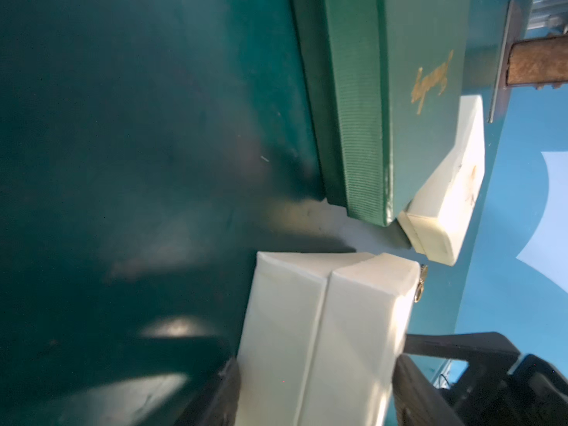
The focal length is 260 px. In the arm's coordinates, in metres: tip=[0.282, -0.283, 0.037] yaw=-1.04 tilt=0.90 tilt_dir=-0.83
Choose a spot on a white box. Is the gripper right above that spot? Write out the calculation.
White box: at (308, 343)
Going straight down, the gripper lands at: (317, 356)
Offset right in the picture ≈ -0.008 m
Offset up in the picture ≈ 0.015 m
Picture right, in the arm's axes = (cos(yaw), sin(yaw)) = (cos(-1.04), sin(-1.04)) = (0.506, -0.862)
Picture up, in the arm's axes = (-sin(yaw), cos(yaw)) = (0.862, 0.506)
Move = offset right × picture right + offset up × picture up = -0.008 × (0.506, -0.862) + 0.015 × (0.862, 0.506) = (0.009, 0.014) m
Goal = tip + move = (0.282, -0.283) + (0.009, 0.014) = (0.291, -0.269) m
Length of the move = √(0.009² + 0.014²) = 0.017 m
Lined up (within 0.02 m)? 0.017 < 0.02, so yes
